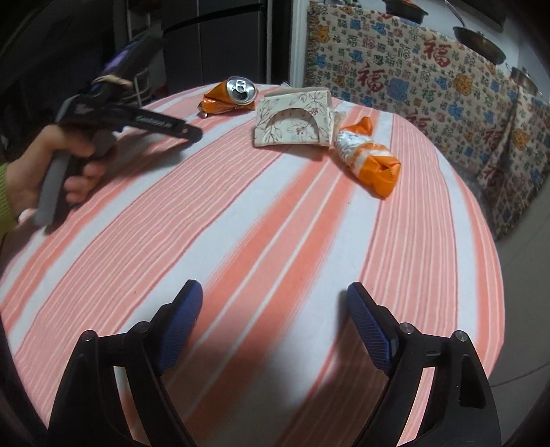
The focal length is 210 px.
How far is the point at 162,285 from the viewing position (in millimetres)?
119

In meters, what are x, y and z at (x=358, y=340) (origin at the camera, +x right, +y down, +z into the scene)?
(0.048, 0.063, 0.099)

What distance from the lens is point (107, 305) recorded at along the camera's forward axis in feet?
0.346

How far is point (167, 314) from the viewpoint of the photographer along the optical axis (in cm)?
7.8

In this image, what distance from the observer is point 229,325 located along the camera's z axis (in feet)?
0.346

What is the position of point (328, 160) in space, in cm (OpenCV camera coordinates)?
(5.8, -6.8, 20.6)

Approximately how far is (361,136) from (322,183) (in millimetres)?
72

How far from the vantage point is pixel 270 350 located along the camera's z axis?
0.319 feet

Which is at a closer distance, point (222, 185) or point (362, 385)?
point (362, 385)

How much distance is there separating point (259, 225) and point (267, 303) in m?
0.058

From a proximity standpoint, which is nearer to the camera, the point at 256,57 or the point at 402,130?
the point at 402,130

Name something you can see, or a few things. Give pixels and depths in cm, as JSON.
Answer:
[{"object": "stiff floral paper box", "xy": [292, 118], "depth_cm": 19.8}, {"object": "crinkly orange-and-white snack bag", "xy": [370, 156], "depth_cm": 17.0}, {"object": "table", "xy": [240, 240], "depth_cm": 14.2}]

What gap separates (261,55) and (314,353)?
1.095m

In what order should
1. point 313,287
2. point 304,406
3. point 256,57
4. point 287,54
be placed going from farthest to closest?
1. point 256,57
2. point 287,54
3. point 313,287
4. point 304,406

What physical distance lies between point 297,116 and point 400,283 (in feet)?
0.588

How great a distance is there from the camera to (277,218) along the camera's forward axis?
0.155 m

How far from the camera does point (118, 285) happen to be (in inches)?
4.57

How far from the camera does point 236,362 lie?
9.2 cm
